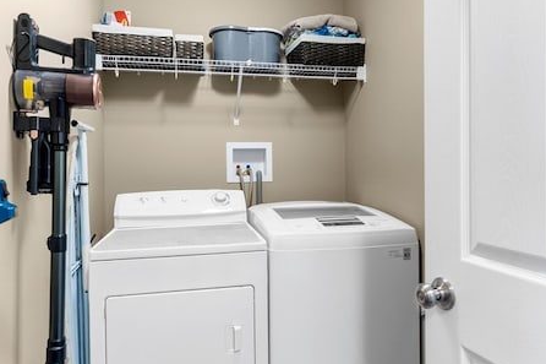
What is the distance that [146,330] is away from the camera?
1.40 metres

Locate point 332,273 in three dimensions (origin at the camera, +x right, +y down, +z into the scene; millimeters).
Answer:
(257, 397, 1585)

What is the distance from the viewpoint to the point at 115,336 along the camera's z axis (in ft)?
4.52

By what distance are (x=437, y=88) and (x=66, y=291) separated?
4.13ft

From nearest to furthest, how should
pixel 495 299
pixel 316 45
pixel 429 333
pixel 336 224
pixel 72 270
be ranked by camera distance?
pixel 495 299, pixel 429 333, pixel 72 270, pixel 336 224, pixel 316 45

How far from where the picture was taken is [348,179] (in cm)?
244

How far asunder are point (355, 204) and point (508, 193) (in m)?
1.59

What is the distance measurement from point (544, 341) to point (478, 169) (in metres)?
0.33

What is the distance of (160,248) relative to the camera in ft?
4.63

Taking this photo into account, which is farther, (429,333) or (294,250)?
(294,250)

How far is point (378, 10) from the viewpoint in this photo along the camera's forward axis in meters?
1.97

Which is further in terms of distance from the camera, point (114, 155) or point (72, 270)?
point (114, 155)

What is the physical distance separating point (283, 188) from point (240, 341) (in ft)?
3.64

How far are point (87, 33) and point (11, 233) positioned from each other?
1187 millimetres

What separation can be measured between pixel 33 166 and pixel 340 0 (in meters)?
2.21

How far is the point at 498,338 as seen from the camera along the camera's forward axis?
0.74m

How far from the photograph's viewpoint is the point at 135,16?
6.89 feet

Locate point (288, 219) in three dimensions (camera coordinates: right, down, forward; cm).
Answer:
(7, 18, 175)

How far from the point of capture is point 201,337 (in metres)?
1.44

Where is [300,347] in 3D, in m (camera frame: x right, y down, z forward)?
(0.11, 0.70, 1.56)

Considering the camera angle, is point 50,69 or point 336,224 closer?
point 50,69

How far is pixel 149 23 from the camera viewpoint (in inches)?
83.5

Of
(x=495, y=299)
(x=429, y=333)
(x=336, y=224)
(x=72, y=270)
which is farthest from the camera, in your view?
(x=336, y=224)
